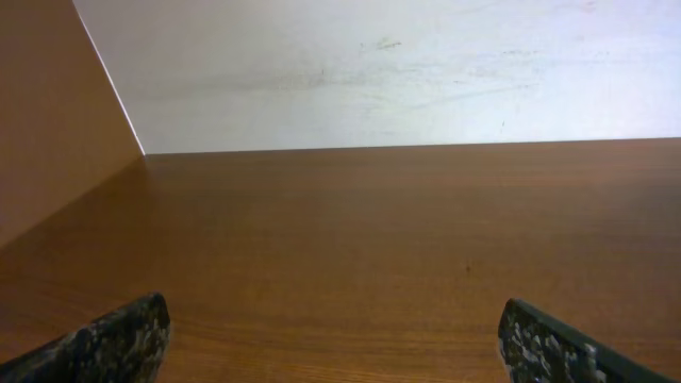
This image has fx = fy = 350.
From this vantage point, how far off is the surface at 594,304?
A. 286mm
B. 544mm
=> A.
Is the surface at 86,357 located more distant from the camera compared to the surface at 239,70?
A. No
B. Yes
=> A.
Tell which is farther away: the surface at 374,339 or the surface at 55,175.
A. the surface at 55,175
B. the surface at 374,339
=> A.
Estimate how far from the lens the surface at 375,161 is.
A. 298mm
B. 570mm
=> B.
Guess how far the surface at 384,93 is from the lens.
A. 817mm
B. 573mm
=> B.
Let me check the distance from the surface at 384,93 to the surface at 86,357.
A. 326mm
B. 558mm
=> B.
